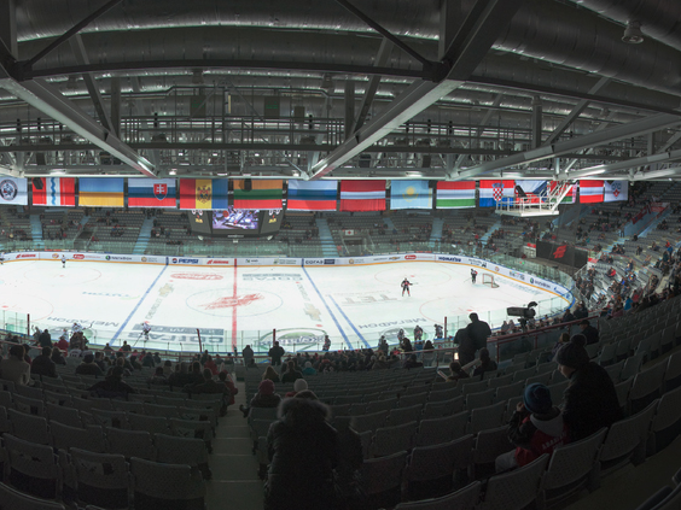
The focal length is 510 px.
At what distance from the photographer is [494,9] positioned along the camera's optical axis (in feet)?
15.4

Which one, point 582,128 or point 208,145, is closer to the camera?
point 208,145

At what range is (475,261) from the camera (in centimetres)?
3700

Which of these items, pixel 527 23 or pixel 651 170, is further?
pixel 651 170

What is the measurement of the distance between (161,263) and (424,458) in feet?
109

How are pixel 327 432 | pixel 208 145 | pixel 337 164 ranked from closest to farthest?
pixel 327 432
pixel 208 145
pixel 337 164

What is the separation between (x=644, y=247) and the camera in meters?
32.7

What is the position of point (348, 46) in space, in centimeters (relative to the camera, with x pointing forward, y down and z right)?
(880, -357, 7)

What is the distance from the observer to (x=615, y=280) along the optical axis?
29.3 metres

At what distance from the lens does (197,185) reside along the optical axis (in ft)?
85.9

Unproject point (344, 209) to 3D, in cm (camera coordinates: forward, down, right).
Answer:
(2587, -230, 1)

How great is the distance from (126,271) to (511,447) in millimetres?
30810

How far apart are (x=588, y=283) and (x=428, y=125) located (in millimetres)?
16848

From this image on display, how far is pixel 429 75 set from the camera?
18.4 feet

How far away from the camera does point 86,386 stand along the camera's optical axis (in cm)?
718

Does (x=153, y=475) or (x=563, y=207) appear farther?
(x=563, y=207)

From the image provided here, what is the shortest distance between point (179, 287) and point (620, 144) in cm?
2191

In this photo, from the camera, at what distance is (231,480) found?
4604 millimetres

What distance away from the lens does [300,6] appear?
6725 millimetres

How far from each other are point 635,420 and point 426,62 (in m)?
3.73

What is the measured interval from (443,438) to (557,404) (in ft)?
5.00

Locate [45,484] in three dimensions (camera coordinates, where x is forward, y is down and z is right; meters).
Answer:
(3.80, 1.87, -2.40)

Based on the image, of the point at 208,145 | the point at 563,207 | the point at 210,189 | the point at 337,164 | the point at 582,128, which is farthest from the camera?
the point at 563,207
